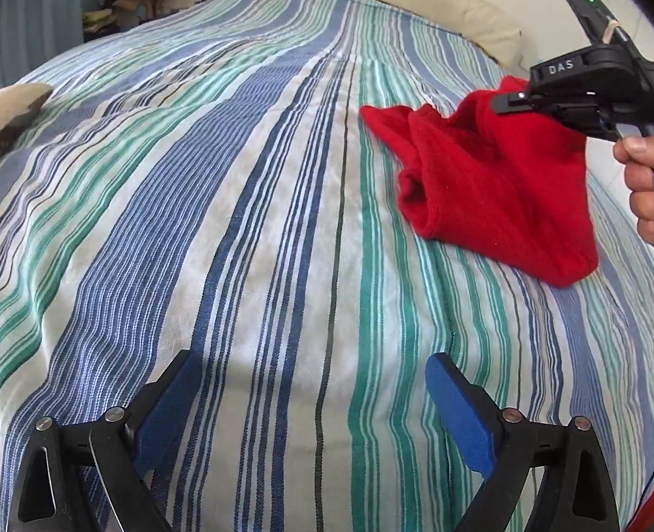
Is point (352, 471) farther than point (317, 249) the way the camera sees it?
No

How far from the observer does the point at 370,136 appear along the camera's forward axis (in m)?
0.243

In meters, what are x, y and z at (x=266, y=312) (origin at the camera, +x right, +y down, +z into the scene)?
(-0.026, 0.020, 0.121)

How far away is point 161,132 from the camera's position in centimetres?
18.4

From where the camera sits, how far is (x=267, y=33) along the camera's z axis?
0.611m

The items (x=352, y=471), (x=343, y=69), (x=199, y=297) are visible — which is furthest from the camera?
(x=343, y=69)

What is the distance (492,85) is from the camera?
0.909m

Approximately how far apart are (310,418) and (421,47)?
4.370ft

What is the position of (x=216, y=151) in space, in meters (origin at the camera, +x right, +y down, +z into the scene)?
(-0.077, -0.082, 0.179)

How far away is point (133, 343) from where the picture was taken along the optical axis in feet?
0.313

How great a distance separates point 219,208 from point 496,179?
0.721 feet

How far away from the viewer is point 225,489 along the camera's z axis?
2.86 inches

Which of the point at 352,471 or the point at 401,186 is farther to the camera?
the point at 401,186

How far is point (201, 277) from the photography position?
122 millimetres

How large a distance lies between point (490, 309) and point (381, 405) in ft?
0.309

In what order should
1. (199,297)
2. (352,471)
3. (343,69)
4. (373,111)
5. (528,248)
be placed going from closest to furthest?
(352,471) → (199,297) → (528,248) → (373,111) → (343,69)

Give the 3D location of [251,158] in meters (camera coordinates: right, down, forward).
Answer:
(-0.051, -0.073, 0.180)

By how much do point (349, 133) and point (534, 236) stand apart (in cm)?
18.8

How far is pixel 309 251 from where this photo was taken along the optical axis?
145mm

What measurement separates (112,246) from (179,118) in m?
0.149

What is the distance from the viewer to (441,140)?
22.9 centimetres

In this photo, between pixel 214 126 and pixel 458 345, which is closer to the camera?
pixel 458 345

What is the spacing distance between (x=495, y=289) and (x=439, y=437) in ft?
0.341
